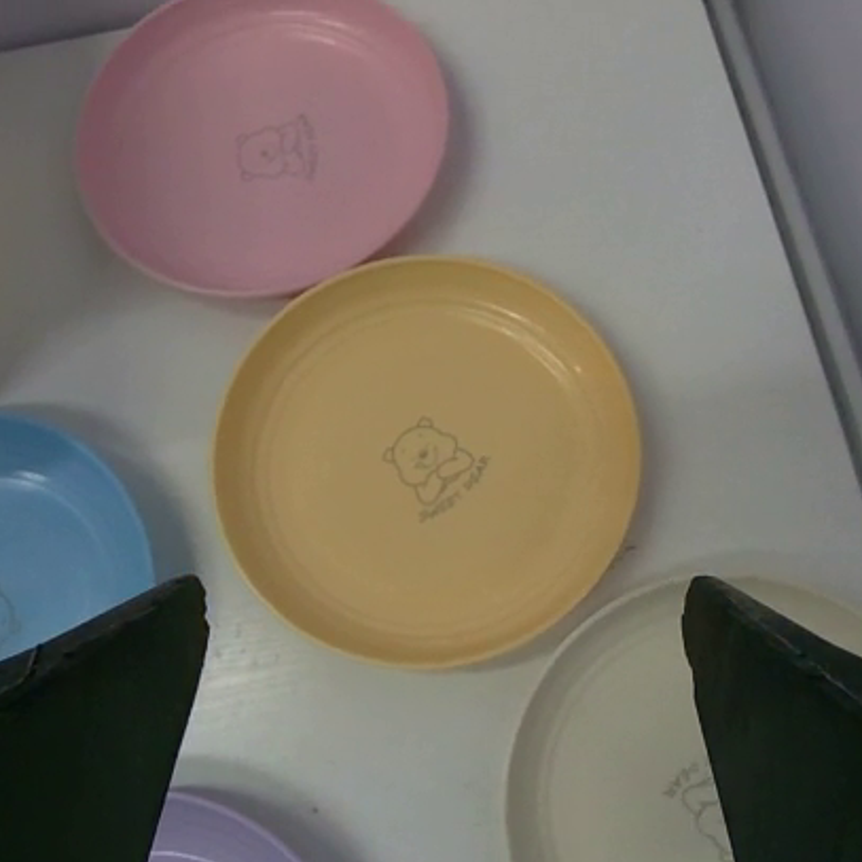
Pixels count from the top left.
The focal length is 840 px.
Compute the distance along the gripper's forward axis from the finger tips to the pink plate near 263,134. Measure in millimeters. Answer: 363 millimeters
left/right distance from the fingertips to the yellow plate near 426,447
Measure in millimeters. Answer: left 18 millimeters
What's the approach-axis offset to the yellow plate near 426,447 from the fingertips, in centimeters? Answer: 19.4 centimeters
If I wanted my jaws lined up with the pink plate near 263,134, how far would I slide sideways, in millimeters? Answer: left 112 millimeters
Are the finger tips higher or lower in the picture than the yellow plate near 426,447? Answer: lower
